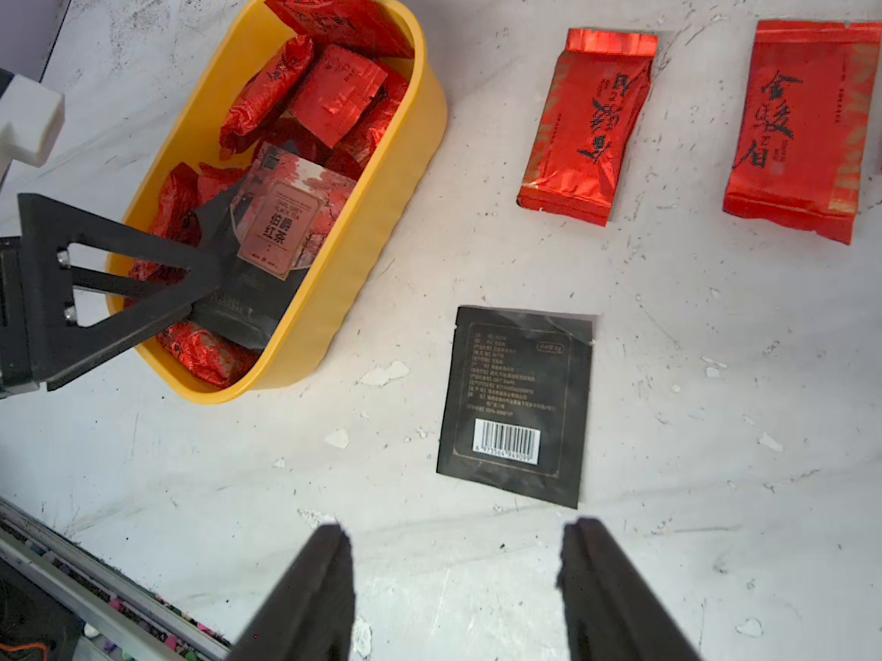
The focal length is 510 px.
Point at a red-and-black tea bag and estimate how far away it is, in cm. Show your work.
Pixel: (814, 62)
Edge pixels: (786, 226), (825, 23)
Span in pixels = √((825 − 786)² + (226 − 23)²) = 207 px
Real span ≈ 10.2 cm
Distance = focal length × real span ÷ span in pixels = 510 × 10.2 ÷ 207 = 25.1 cm
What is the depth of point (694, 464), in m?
0.243
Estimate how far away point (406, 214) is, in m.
0.338
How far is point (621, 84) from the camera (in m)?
0.284
